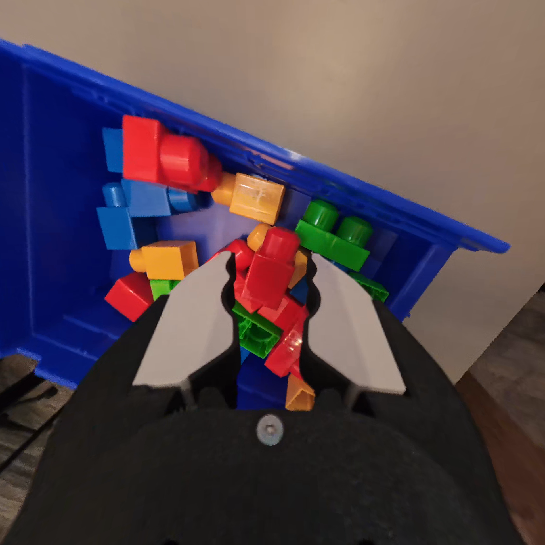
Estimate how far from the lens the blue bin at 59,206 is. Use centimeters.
Roughly 17.8 centimeters
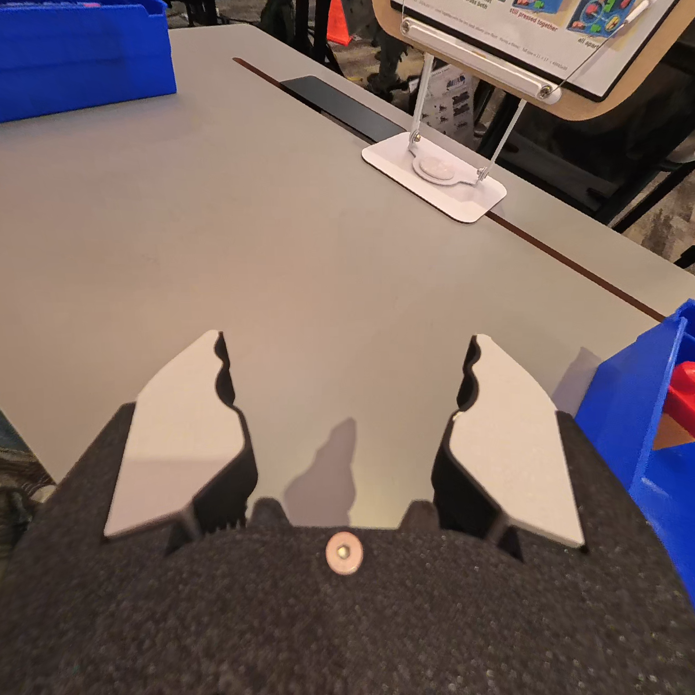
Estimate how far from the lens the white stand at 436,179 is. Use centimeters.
Roughly 48.6 centimeters
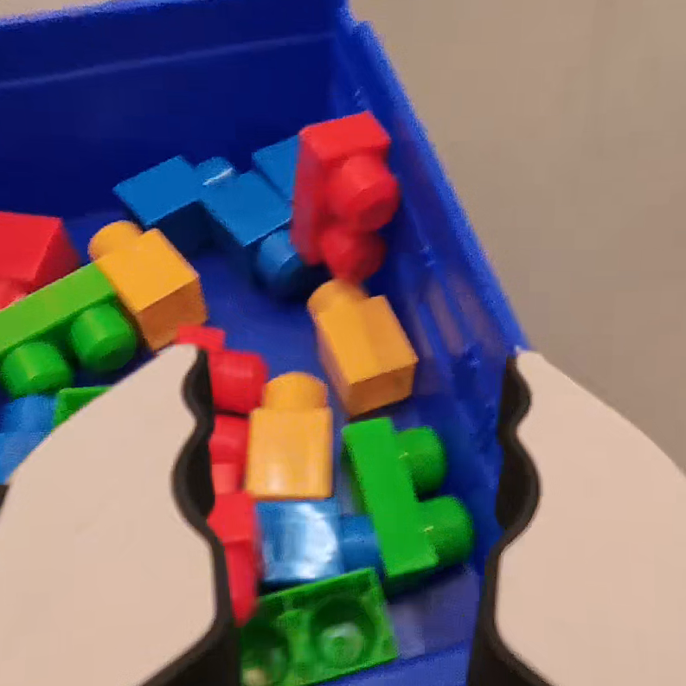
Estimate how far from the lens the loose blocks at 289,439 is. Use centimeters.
Roughly 27.4 centimeters
